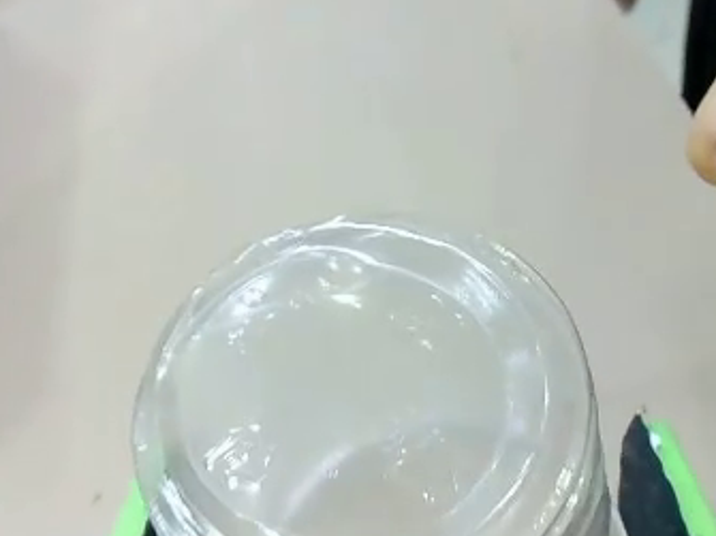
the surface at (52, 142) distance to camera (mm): 304
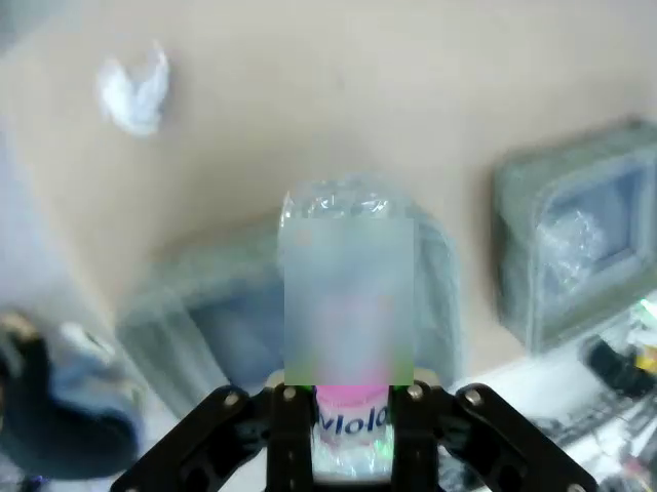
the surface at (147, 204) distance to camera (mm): 312
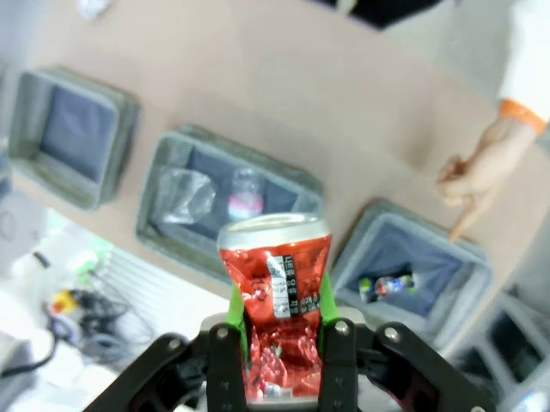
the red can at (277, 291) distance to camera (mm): 114
